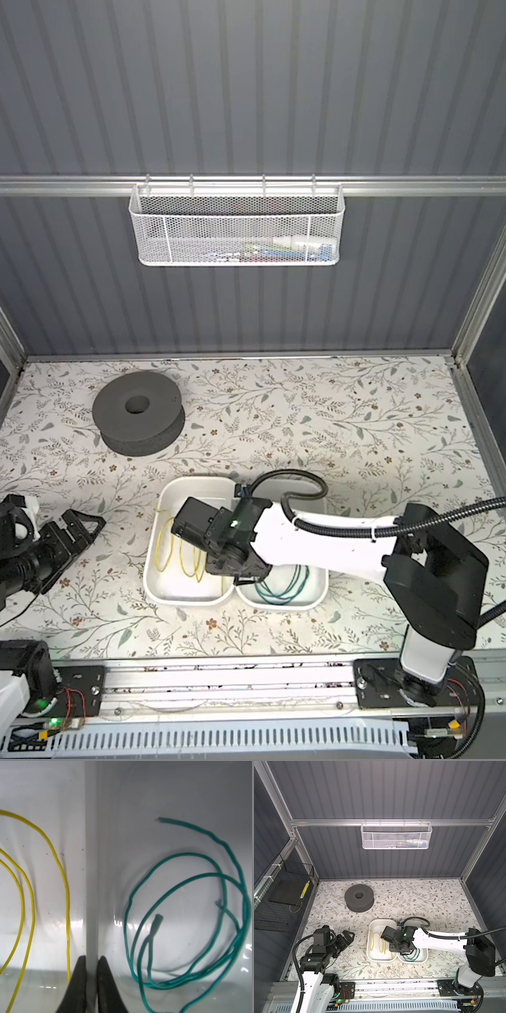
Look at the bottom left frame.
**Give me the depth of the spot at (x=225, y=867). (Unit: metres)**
0.130 m.

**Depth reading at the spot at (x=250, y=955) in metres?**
0.148 m or so.

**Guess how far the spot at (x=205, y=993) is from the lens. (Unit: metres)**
That's 0.152 m.

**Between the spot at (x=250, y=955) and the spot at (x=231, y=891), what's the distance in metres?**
I get 0.056 m.

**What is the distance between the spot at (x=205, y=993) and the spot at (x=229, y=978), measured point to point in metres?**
0.024 m

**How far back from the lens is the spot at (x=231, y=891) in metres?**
It's about 0.135 m away.

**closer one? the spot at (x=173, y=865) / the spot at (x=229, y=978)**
Going with the spot at (x=173, y=865).

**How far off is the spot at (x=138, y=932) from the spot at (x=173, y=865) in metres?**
That's roughly 0.065 m.

